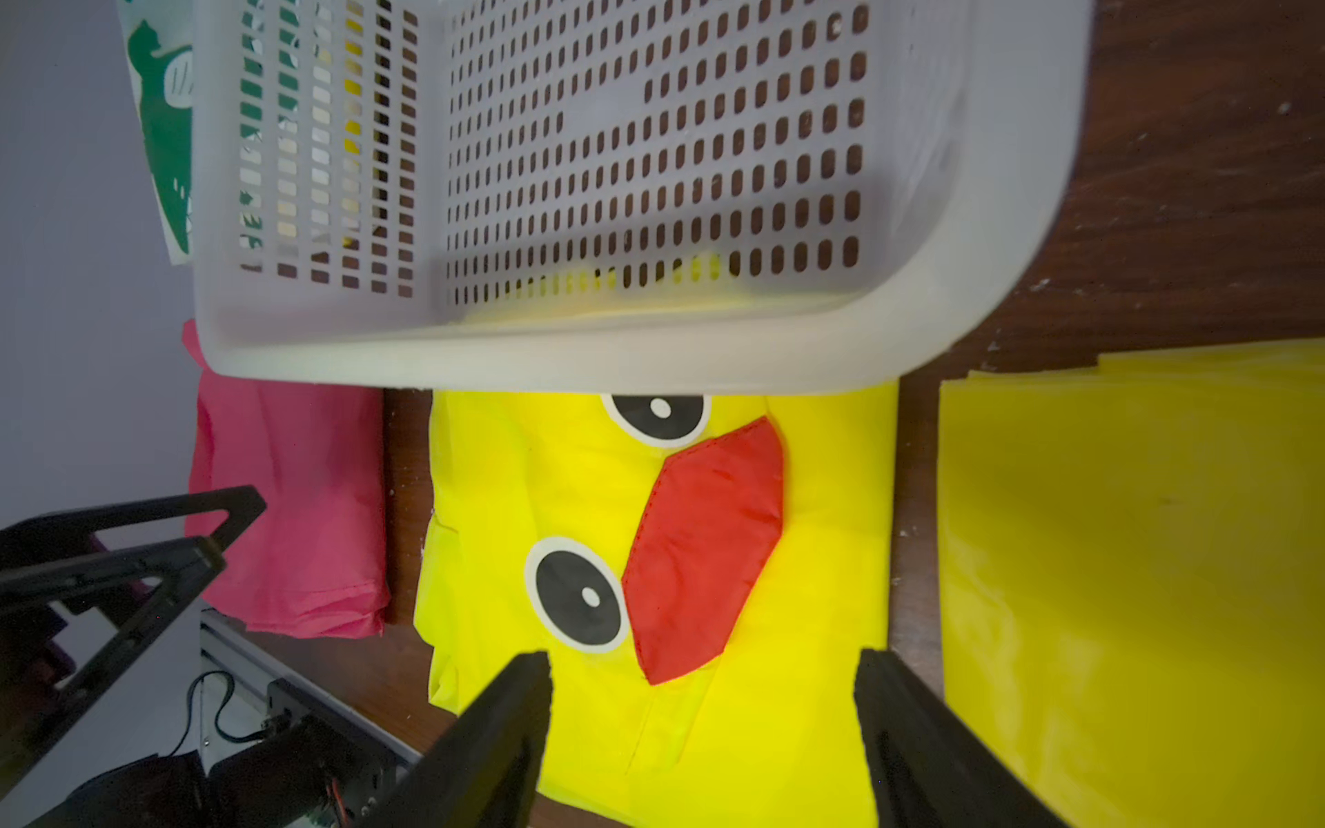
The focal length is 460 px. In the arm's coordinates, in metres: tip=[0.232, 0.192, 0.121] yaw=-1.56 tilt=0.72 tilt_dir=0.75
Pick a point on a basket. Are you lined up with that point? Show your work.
Basket: at (628, 196)
Where the gripper would land if lowered vertically: (821, 569)
Gap right in the picture: about -0.092 m
Gap up in the picture: about 0.158 m
Picture right, in the arm's axes = (cos(yaw), sin(yaw)) = (cos(-1.56), sin(-1.56)) = (0.011, -1.000)
Picture up, in the arm's axes = (-sin(yaw), cos(yaw)) = (1.000, 0.011)
Move = gap right * picture right + gap up * picture up = -0.092 * (0.011, -1.000) + 0.158 * (1.000, 0.011) = (0.157, 0.094) m
Target = tip + move = (0.232, 0.192) + (0.157, 0.094) = (0.389, 0.286) m
Distance to move = sqrt(0.157^2 + 0.094^2) = 0.183 m
Lined up (within 0.02 m)? 0.183 >= 0.02, so no
